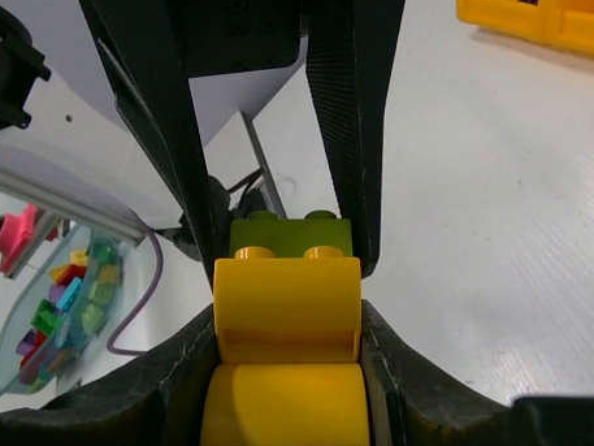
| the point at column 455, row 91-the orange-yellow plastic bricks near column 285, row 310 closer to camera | The orange-yellow plastic bricks near column 285, row 310 |
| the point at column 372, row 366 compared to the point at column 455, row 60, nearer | The point at column 372, row 366 |
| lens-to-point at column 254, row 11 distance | 6 in |
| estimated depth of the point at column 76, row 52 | 29 in |
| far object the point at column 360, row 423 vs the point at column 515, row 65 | The point at column 515, row 65 |
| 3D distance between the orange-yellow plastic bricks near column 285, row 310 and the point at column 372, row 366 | 1 in |
